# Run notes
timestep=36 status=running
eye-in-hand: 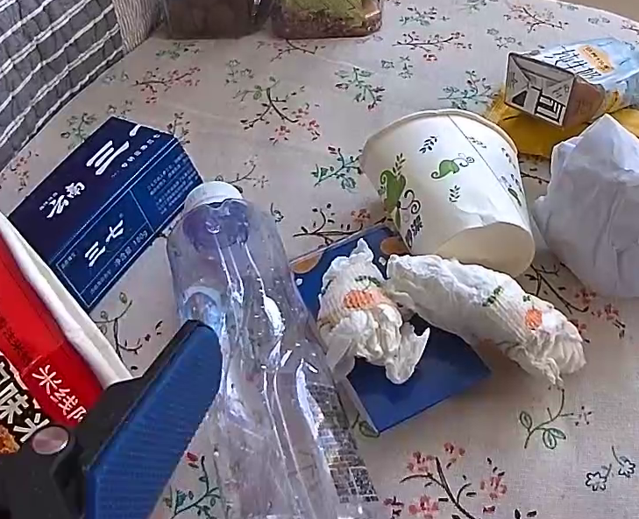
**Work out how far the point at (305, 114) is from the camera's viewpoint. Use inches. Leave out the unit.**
14

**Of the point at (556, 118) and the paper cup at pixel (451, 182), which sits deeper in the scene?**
point at (556, 118)

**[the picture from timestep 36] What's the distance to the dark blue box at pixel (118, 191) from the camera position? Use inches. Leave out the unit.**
11

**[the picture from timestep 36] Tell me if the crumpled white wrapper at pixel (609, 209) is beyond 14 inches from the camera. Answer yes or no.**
no

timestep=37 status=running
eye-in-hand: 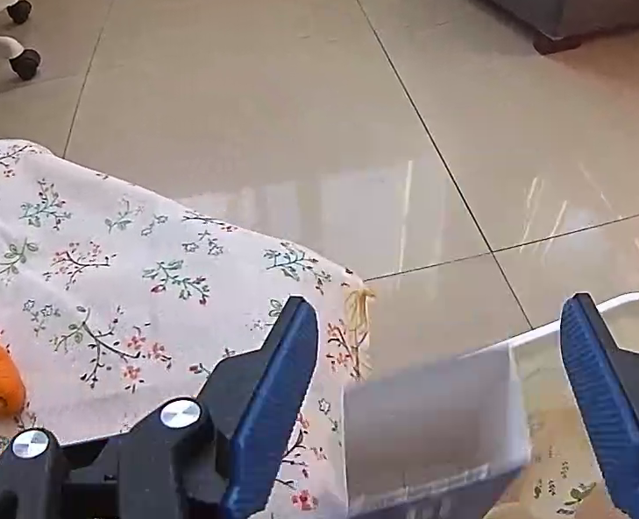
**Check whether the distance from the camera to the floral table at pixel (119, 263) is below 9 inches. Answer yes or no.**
no

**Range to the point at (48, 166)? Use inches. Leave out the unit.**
16

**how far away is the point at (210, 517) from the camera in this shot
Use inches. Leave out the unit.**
3

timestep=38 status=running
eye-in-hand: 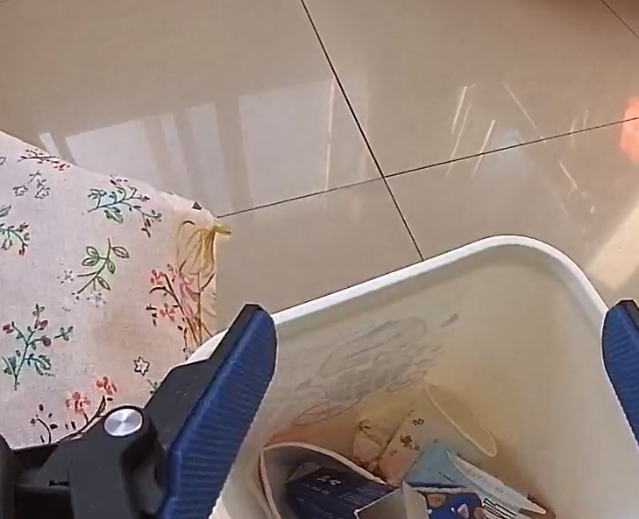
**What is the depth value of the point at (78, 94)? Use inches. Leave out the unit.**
27

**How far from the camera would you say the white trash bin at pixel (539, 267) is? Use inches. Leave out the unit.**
11

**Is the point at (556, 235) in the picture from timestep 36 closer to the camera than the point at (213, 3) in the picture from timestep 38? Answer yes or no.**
yes

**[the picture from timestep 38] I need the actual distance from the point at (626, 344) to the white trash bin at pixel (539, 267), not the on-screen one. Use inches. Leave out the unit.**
8

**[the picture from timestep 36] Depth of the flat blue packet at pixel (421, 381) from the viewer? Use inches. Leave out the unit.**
8

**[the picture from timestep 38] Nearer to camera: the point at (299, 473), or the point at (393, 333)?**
point at (393, 333)

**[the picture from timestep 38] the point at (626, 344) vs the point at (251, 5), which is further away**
point at (251, 5)

